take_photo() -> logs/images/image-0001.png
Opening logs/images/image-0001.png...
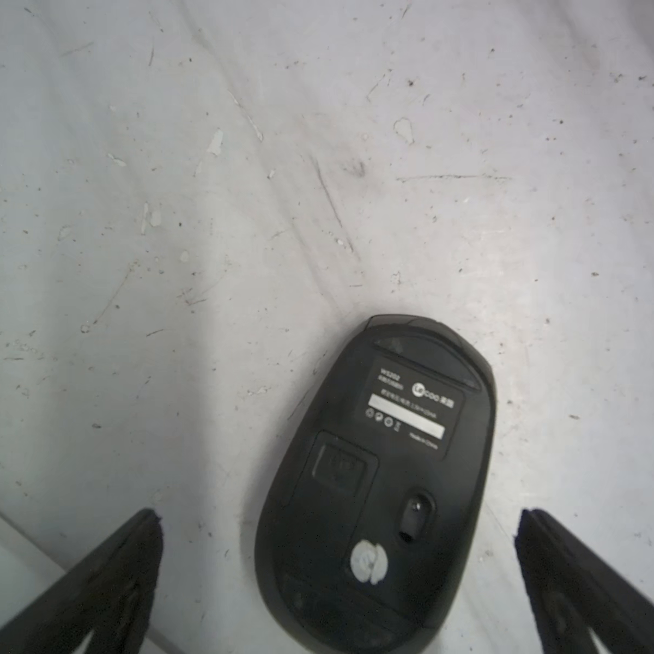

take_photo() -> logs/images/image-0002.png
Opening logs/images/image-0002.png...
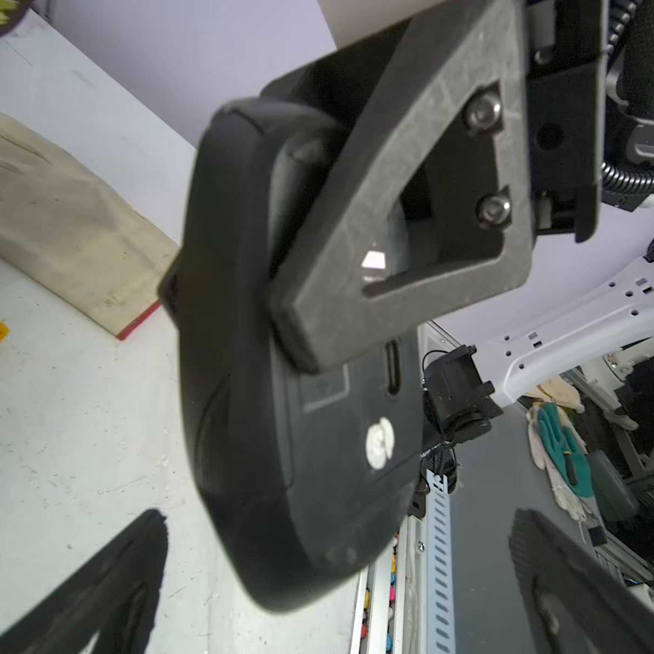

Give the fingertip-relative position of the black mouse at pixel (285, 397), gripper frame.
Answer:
Left 1.0 centimetres, up 5.1 centimetres, back 1.5 centimetres.
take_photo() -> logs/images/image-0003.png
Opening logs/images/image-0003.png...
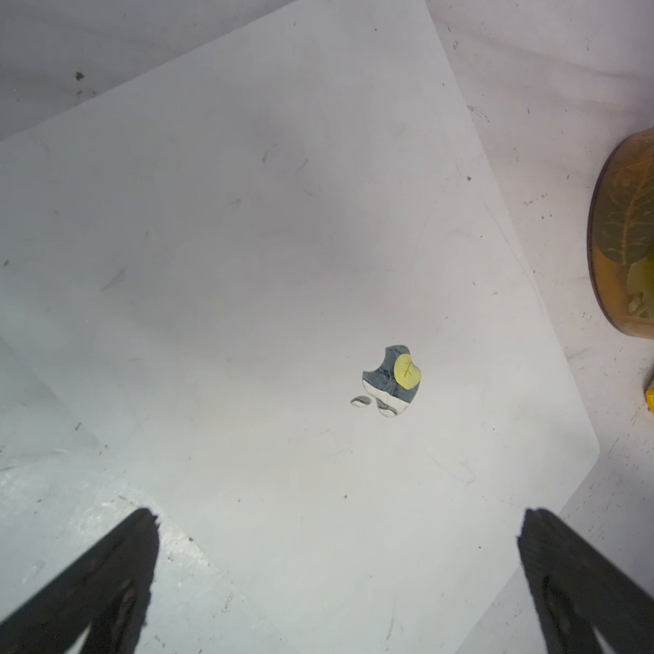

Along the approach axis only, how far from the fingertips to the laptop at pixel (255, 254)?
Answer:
Around 8.7 centimetres.
